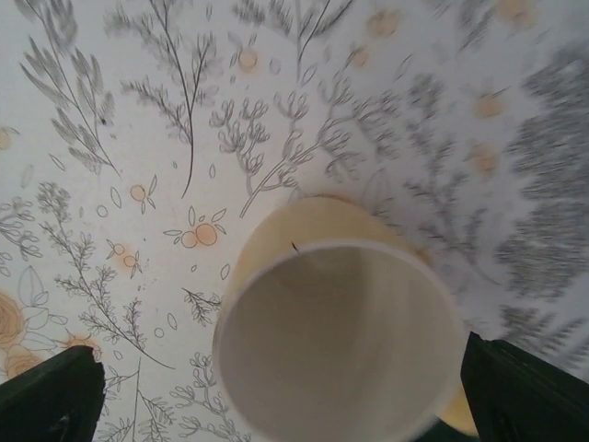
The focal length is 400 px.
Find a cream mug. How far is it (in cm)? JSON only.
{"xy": [339, 340], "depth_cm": 19.3}
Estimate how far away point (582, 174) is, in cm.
21.4
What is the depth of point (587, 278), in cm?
23.2
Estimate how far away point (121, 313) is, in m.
0.232
